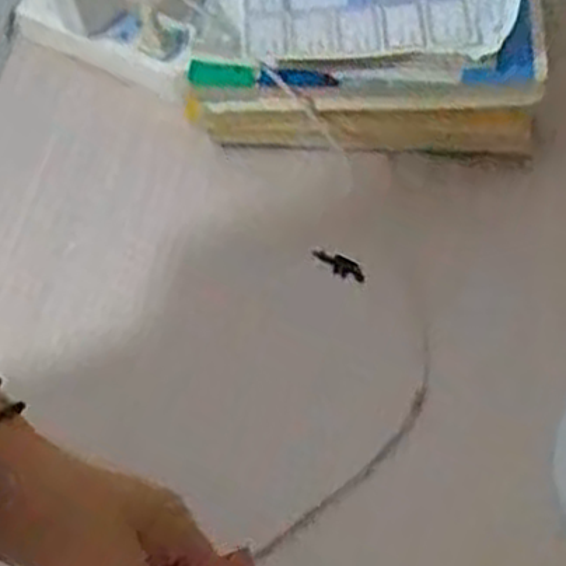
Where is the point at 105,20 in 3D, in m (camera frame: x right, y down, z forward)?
(-0.134, -0.200, 0.847)

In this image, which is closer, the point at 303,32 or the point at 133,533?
the point at 133,533

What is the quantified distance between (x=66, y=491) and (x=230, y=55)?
1.148ft

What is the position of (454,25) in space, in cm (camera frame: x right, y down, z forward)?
(11.1, -16.6, 69.4)

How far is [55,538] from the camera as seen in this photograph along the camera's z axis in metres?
0.469

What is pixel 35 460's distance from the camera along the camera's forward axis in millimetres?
467

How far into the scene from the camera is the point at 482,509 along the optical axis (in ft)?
2.012

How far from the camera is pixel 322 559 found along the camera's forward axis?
0.627 meters

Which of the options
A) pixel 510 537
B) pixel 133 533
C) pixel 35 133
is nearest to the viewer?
pixel 133 533

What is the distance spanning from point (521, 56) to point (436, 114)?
0.066 meters

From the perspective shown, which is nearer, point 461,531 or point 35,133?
point 461,531

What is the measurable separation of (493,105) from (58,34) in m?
0.345

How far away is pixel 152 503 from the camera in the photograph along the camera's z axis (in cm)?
47.5

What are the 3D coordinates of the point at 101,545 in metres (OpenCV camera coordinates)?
(-0.077, 0.113, 0.470)

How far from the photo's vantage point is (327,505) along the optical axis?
640 mm

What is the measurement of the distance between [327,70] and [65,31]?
0.752 feet

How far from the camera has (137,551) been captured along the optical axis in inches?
18.53

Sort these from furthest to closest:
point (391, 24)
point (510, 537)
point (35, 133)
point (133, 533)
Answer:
point (35, 133) → point (391, 24) → point (510, 537) → point (133, 533)

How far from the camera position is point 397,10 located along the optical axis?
0.708 meters

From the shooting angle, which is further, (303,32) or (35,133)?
(35,133)

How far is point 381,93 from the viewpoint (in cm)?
70.7

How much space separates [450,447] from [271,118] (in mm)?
247

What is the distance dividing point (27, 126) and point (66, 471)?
42.9cm
